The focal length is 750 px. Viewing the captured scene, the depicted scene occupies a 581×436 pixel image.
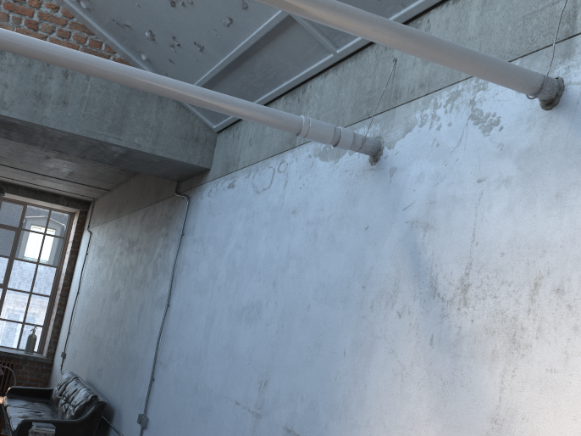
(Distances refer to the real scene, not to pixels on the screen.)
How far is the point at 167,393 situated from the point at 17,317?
30.2ft

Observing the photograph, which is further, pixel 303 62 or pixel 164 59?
pixel 164 59

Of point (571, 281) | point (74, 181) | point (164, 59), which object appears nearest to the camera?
point (571, 281)

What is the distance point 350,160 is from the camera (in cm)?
423

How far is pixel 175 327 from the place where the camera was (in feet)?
22.2

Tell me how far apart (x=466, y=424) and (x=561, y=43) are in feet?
4.75

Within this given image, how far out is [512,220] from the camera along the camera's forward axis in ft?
9.33

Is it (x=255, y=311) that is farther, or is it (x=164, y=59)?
(x=164, y=59)

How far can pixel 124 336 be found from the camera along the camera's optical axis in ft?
28.7

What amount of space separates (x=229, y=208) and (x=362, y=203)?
2.30m

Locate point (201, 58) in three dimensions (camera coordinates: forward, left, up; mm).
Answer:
(5845, 703, 1256)

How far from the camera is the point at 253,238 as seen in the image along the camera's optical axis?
5409 millimetres

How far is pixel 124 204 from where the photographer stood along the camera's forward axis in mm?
10847

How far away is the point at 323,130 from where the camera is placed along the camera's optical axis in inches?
149

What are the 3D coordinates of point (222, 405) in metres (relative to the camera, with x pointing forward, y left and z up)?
(5.23, 0.47, -1.30)

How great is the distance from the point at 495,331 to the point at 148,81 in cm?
188

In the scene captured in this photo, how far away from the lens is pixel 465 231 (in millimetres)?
3099

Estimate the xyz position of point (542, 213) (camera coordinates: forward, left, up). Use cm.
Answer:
(271, -89, 2)

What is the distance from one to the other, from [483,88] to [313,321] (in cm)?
165

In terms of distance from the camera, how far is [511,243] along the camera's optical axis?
9.27 ft

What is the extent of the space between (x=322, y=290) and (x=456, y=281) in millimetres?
1223

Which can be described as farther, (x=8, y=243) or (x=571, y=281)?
(x=8, y=243)

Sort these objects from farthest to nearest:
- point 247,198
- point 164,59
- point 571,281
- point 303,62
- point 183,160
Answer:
point 183,160
point 164,59
point 247,198
point 303,62
point 571,281
